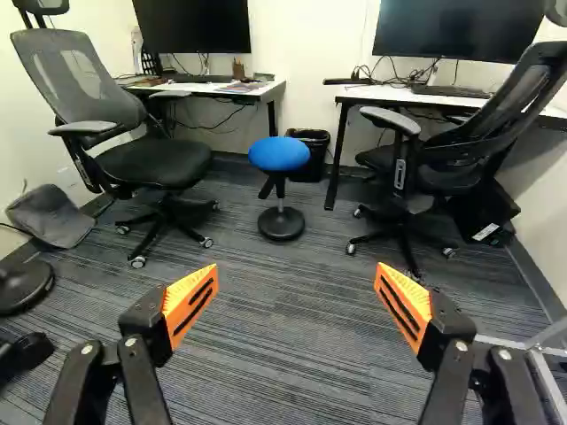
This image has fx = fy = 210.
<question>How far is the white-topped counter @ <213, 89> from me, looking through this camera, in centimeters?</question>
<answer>About 133.6 cm.</answer>
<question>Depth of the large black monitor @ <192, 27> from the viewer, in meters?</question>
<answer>About 1.372 m.</answer>
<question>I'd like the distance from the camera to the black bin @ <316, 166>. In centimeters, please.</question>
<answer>About 185.4 cm.</answer>
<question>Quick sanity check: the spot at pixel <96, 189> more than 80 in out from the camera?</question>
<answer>Nope.</answer>
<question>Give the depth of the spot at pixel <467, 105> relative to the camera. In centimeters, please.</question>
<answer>About 106.8 cm.</answer>
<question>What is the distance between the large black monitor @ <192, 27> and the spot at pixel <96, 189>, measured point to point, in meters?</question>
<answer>About 1.242 m.</answer>
